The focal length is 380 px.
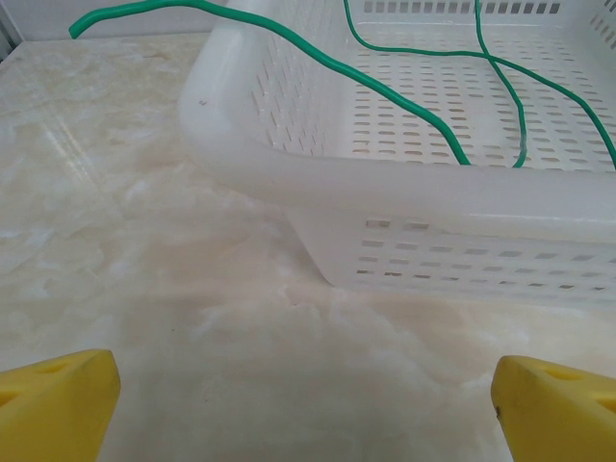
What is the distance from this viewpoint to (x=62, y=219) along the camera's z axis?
217 mm

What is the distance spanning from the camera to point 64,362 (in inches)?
3.29

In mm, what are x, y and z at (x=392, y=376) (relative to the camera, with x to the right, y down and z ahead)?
(37, 58, 154)

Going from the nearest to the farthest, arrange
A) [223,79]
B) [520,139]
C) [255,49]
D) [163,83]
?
[223,79] → [255,49] → [520,139] → [163,83]

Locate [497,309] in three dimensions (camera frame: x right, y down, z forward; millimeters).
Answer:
(89, 34, 171)

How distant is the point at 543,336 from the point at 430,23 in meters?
0.291

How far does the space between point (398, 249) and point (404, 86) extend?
0.194 meters

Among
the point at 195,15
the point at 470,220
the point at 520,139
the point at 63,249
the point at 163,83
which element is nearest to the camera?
the point at 470,220

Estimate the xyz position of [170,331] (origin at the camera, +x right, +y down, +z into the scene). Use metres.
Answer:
(-0.059, 0.044, 0.171)

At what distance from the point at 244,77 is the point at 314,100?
83 mm

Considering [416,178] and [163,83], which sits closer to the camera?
[416,178]

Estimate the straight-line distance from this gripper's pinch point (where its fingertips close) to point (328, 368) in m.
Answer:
0.068

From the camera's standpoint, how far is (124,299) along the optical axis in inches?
7.16

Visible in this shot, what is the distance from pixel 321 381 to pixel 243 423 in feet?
0.113

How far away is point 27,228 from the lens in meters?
0.214

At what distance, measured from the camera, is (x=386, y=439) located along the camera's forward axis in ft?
0.458

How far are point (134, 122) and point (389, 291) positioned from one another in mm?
219

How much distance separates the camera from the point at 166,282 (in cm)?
18.7

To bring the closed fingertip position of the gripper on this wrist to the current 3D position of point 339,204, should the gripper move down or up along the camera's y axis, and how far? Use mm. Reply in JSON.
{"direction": "up", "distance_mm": 41}

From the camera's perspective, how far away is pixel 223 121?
0.336 ft

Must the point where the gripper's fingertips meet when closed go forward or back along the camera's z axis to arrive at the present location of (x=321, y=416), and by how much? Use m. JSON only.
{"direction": "forward", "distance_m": 0.052}

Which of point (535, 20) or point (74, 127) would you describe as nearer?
point (74, 127)

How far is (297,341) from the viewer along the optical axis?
0.165 meters

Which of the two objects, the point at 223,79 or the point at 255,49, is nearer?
the point at 223,79

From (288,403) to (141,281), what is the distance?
95 millimetres

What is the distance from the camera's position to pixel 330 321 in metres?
0.170

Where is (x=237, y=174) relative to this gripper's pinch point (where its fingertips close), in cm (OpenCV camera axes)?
(-1.7, -4.9, 0.1)
